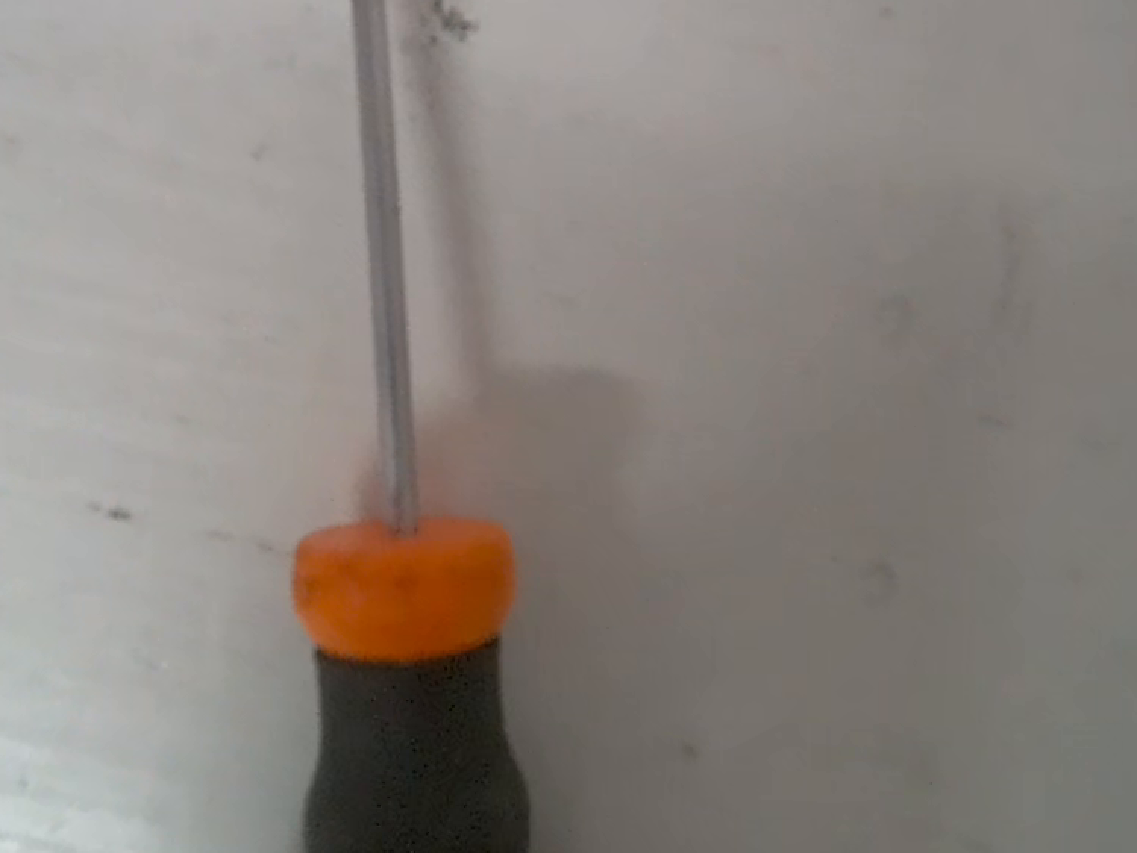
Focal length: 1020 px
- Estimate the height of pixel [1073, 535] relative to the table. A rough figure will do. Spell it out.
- Zero millimetres.
